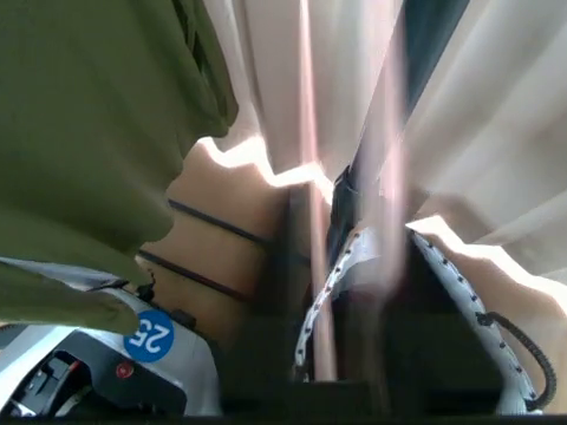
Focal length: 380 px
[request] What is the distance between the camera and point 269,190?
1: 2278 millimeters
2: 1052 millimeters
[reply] 2: 1052 millimeters
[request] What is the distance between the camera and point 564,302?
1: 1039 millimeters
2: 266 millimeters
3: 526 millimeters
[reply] 1: 1039 millimeters
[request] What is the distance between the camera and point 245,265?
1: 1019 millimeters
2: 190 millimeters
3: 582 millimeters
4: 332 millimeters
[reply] 1: 1019 millimeters
